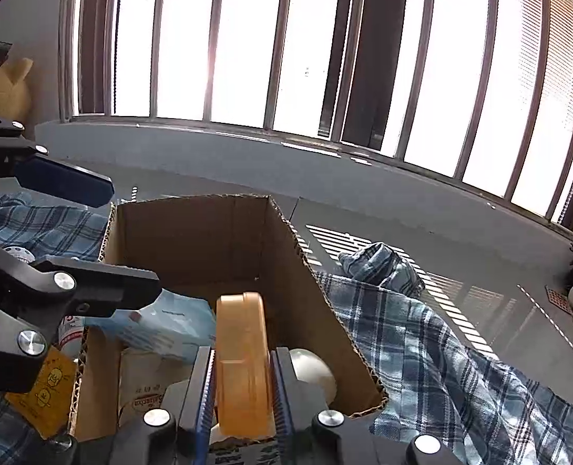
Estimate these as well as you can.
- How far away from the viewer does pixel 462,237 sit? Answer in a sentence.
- Looking through the camera, pixel 462,237 is about 52.3 centimeters away.
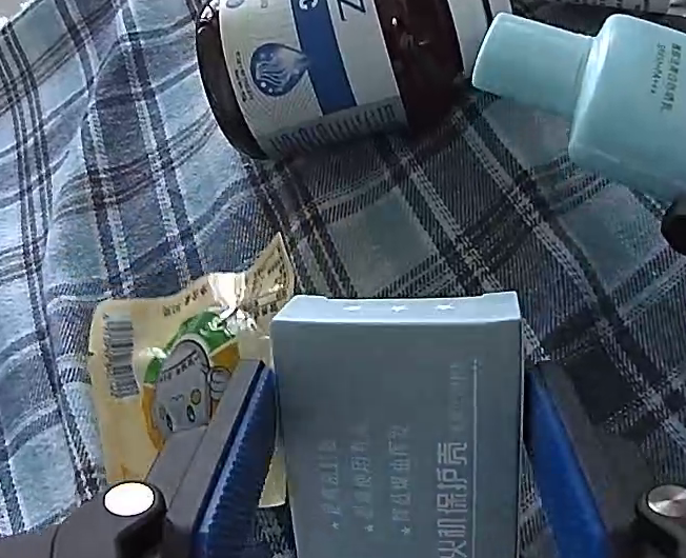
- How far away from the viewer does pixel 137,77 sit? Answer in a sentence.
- Looking through the camera, pixel 137,77 is about 24.2 centimeters away.
